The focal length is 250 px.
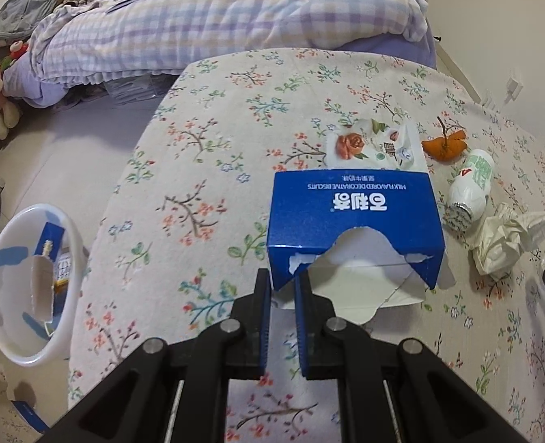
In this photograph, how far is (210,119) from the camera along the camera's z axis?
0.777ft

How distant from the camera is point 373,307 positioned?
0.372 ft

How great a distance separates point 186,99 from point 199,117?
0.177 feet

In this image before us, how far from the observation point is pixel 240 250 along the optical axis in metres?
0.167

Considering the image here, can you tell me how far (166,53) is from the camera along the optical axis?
0.395m

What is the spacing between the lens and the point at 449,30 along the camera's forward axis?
1.086 m

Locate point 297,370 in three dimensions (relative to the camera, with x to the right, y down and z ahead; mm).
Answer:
(14, 89, 129)

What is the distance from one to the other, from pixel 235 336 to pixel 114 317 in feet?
0.417

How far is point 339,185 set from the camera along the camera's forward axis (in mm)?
125

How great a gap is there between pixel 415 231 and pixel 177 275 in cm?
14.6

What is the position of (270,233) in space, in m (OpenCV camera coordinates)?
(-0.001, 0.005, 0.116)

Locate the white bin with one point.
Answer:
[29,284]

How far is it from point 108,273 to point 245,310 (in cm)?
13.7

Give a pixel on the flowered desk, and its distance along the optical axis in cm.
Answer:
(211, 186), 19.3 cm

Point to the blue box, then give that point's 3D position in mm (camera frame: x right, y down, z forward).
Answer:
(355, 219), at (39, -1, 114)

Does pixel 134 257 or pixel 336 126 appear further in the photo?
pixel 336 126

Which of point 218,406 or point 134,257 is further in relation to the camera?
point 134,257

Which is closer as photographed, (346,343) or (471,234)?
(346,343)

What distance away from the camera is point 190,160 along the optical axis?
21.0cm

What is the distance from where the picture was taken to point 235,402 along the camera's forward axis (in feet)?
0.388
